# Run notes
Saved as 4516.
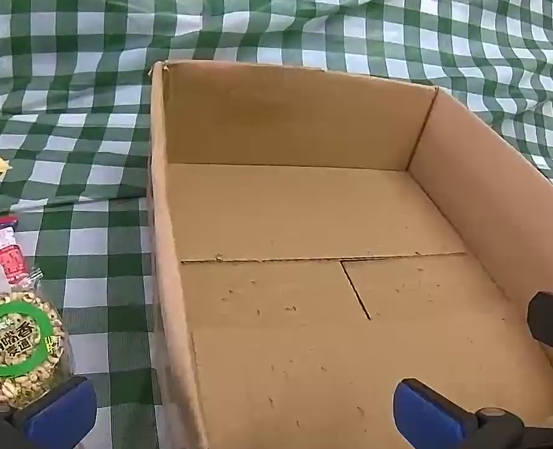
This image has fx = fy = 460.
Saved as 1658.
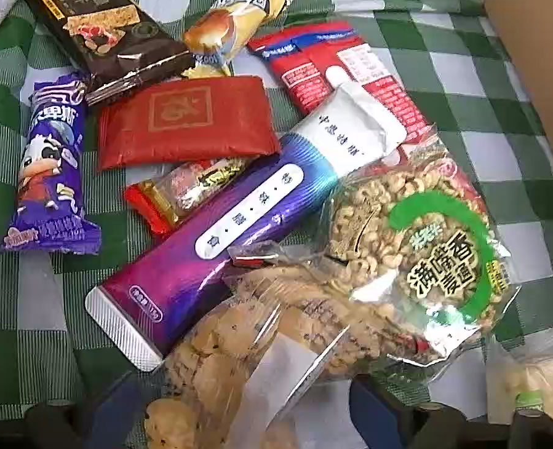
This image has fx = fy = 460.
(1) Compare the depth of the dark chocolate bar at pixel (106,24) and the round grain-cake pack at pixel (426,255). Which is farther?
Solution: dark chocolate bar
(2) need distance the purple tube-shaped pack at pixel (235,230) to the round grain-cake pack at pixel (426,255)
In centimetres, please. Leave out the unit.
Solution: 7.5
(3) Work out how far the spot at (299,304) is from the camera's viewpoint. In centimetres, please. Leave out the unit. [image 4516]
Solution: 30.9
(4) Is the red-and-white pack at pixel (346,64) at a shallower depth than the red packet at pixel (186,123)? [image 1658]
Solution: Nope
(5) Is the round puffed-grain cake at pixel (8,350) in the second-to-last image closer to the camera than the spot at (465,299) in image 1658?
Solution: Nope
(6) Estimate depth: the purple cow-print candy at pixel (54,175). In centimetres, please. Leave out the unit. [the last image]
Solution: 14.7
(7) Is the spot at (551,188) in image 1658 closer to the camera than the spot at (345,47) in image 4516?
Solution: Yep
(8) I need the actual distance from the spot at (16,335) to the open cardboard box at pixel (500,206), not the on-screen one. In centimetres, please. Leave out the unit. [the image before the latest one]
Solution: 37.0
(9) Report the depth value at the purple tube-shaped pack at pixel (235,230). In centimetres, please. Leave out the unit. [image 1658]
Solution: 17.8
